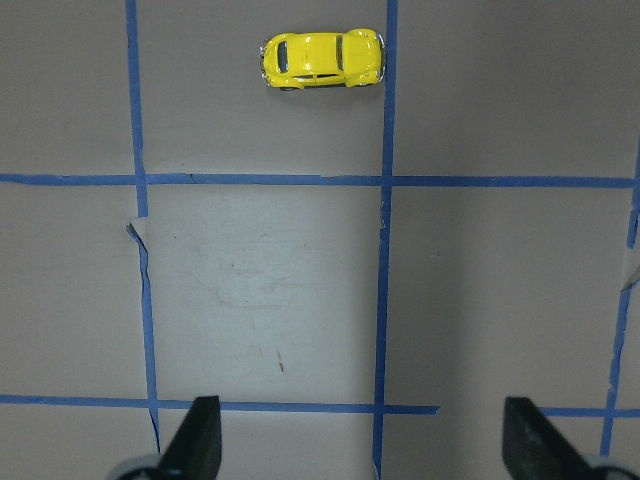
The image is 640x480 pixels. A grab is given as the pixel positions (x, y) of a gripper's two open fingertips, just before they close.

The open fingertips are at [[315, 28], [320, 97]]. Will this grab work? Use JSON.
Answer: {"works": true}

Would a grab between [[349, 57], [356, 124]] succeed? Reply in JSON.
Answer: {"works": false, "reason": "finger_hits_object"}

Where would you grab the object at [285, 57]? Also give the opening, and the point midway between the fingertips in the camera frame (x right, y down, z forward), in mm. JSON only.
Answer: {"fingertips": [[321, 26], [325, 98]], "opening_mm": 63, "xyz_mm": [0, -165, 427]}

